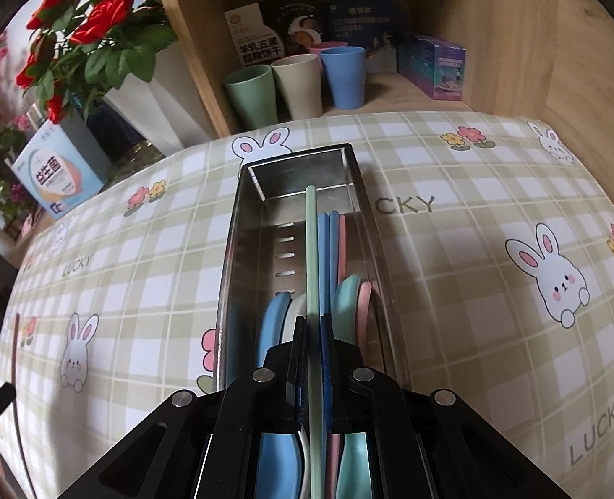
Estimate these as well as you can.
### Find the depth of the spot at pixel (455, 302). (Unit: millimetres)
150 millimetres

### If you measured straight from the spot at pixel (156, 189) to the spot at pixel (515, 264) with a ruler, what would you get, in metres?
0.413 metres

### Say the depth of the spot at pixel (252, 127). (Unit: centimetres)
35.8 centimetres

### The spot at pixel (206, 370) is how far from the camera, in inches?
6.1 inches

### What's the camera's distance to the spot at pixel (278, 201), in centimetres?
23.9 centimetres

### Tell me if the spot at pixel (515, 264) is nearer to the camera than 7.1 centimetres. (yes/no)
no

